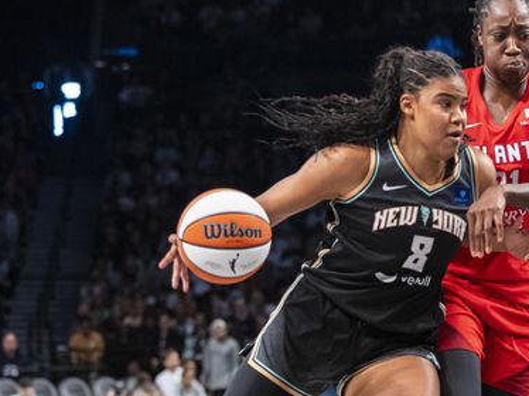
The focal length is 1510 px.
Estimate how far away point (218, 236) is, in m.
4.750
